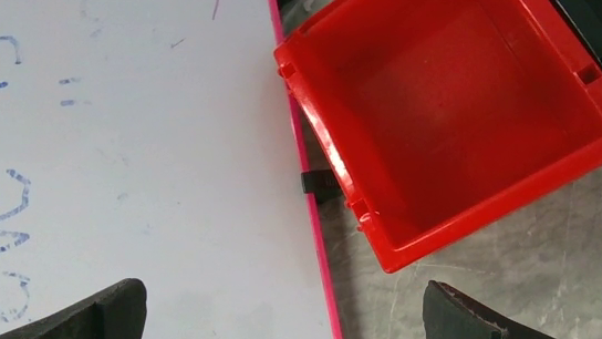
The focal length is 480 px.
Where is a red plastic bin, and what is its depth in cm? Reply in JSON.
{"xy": [467, 111], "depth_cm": 29.2}
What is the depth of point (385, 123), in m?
0.314
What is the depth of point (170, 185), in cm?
28.8
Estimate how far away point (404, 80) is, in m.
0.311
